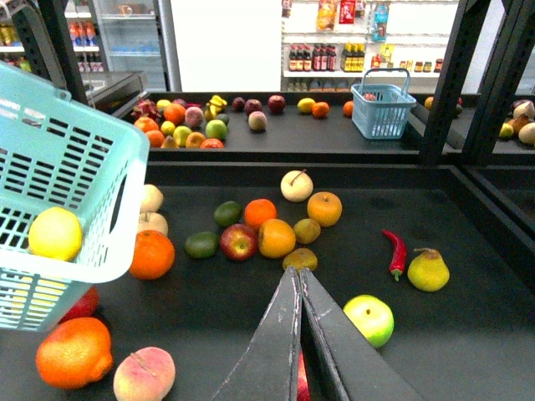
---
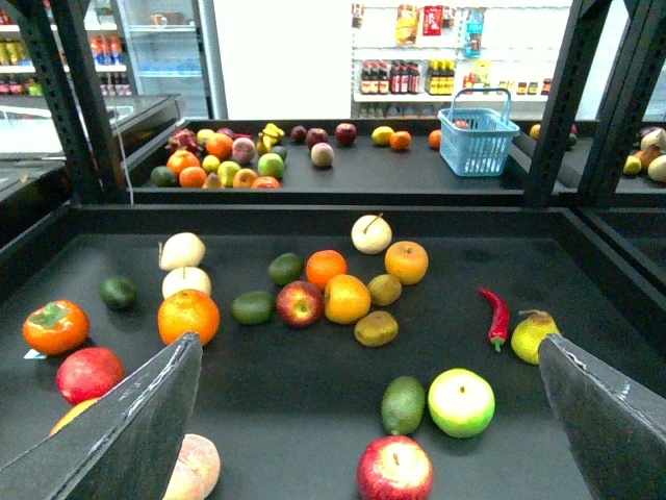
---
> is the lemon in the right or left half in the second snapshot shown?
right
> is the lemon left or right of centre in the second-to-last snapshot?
left
